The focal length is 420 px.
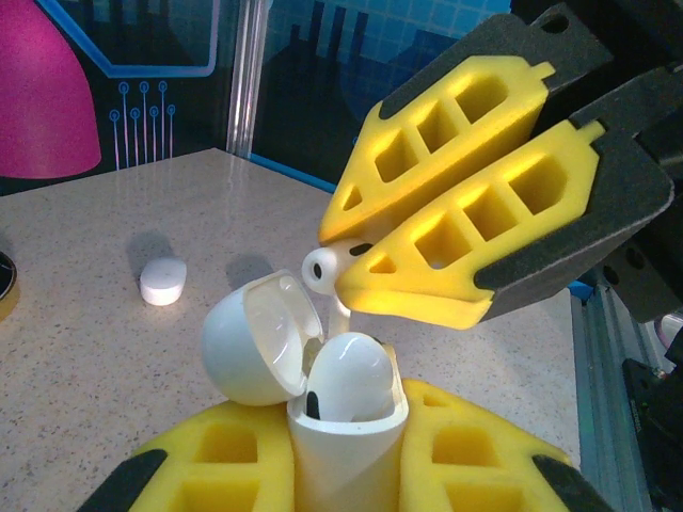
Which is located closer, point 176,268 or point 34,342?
point 34,342

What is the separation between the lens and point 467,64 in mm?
99

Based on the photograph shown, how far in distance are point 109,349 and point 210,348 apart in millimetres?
343

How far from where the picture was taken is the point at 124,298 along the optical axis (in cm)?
41.0

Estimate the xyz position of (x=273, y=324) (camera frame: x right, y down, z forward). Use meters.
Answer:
(-0.012, 0.012, 0.071)

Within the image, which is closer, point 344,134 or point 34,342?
point 34,342

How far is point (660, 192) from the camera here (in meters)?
0.074

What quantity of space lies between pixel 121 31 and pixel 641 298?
69.1 centimetres

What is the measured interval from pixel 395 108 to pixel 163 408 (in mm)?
300

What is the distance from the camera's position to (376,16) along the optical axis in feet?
2.256

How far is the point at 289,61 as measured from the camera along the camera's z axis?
782 millimetres

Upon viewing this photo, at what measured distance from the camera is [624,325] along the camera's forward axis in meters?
0.579

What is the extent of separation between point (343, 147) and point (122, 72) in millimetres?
385

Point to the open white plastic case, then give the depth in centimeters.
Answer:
(261,341), 6.4 centimeters

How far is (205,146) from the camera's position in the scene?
0.821m

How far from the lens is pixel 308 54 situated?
2.498 ft

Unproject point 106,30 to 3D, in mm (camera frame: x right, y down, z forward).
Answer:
(-320, -306, 559)

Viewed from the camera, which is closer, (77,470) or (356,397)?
(356,397)
